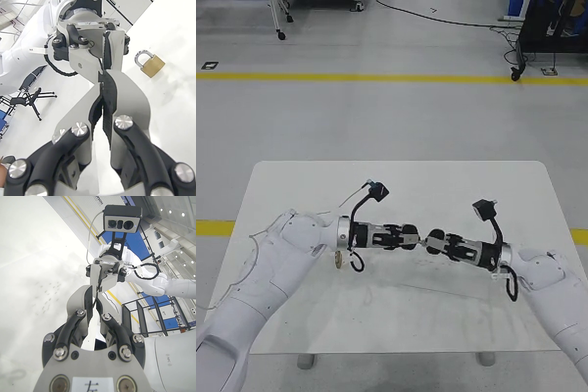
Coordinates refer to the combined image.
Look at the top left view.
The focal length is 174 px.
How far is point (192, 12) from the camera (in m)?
0.383
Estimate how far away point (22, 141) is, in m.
3.707
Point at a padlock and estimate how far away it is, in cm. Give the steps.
Position in the image: (151, 63)
Edge pixels: (140, 69), (155, 55)
Apparent span = sqrt((155 - 140)**2 + (69 - 55)**2) = 21 px
True span ~ 4.2 cm
Distance from the camera = focal length * true span / apparent span = 174 * 4.2 / 21 = 34.8 cm
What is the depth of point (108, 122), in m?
0.110
